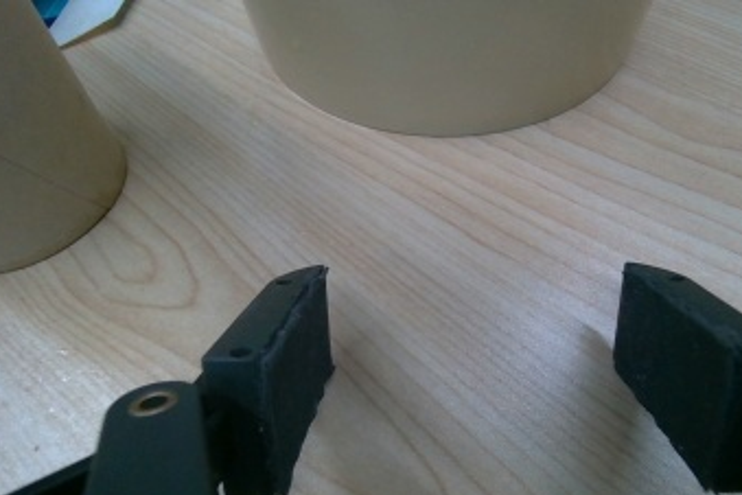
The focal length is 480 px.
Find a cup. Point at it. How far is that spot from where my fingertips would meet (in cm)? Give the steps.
Where the fingertips would meet: at (470, 290), depth ≈ 11.2 cm
Cup: at (29, 163), depth ≈ 10.5 cm
Forward = object depth − fingertip depth = 10.5 − 11.2 = -0.7 cm
Right of the fingertips ≈ -9.8 cm
Down from the fingertips ≈ -2.9 cm
Total distance = √(forward² + right² + down²) = √((-0.7)² + (-9.8)² + (-2.9)²) = 10.2 cm
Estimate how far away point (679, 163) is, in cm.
13.4
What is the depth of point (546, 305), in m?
0.112
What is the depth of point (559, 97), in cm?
13.7
